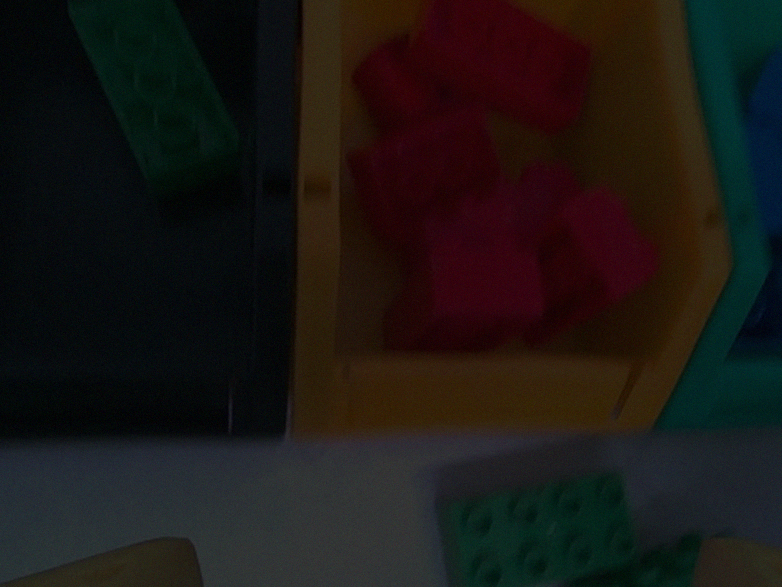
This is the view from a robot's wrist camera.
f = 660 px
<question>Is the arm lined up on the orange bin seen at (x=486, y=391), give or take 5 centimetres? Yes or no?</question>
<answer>Yes.</answer>
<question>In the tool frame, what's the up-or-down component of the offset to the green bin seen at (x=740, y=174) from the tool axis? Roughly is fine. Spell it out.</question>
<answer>Three centimetres up.</answer>
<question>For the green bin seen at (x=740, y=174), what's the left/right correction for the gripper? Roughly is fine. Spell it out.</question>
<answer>Nine centimetres right.</answer>
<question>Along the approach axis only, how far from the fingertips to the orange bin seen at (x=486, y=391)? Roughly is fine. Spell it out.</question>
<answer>Ten centimetres.</answer>
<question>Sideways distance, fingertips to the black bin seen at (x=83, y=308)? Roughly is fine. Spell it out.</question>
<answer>Twelve centimetres left.</answer>
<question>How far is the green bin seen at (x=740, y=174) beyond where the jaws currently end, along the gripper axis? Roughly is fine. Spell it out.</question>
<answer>Thirteen centimetres.</answer>
